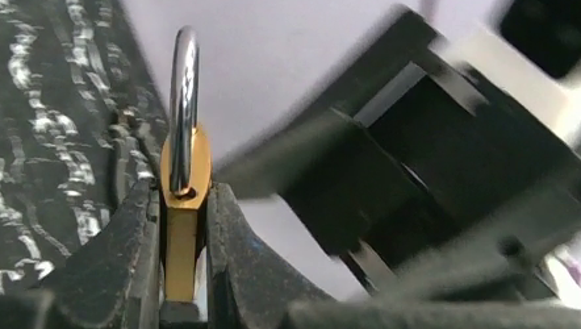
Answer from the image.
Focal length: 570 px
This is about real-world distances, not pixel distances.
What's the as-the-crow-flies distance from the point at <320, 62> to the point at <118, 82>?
25.6 cm
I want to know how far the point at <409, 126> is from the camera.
25.0 cm
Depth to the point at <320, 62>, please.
73.7 cm
